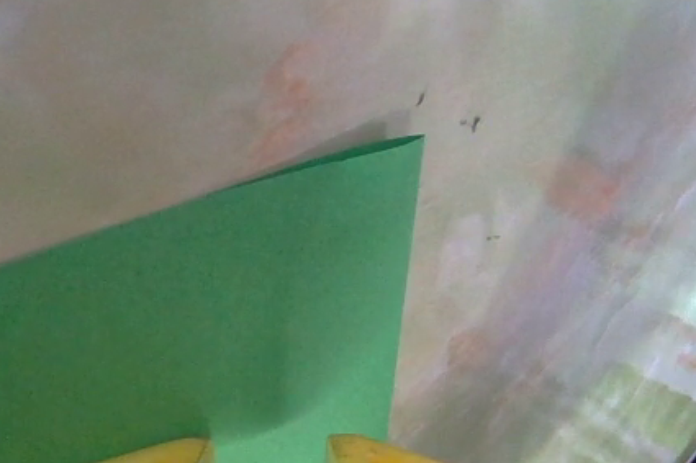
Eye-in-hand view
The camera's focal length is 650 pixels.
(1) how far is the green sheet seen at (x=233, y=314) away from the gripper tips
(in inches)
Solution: 0.8
